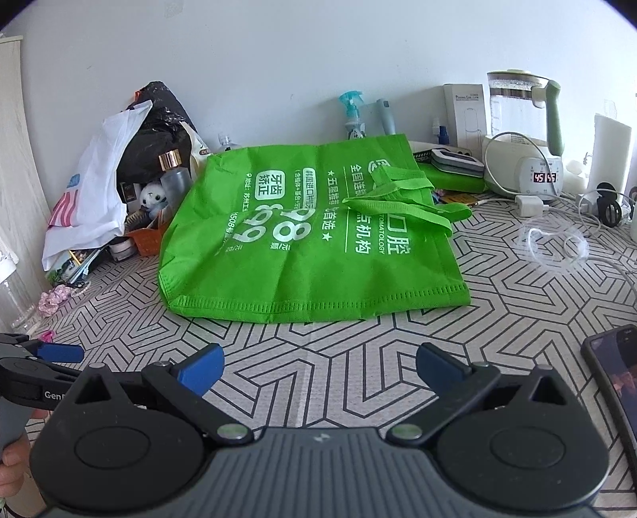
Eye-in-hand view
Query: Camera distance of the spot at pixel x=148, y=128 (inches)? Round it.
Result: The spot at pixel x=148, y=128 sits about 21 inches away.
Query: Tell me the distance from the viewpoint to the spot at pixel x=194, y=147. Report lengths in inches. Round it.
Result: Roughly 18 inches from the viewpoint.
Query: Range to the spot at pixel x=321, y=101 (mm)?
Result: Maybe 563 millimeters.
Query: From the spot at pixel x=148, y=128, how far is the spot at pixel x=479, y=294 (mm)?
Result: About 702 millimeters, straight-line.
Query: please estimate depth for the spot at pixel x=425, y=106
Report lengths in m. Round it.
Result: Its depth is about 0.53 meters.
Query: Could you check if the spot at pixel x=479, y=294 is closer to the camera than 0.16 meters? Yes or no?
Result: no
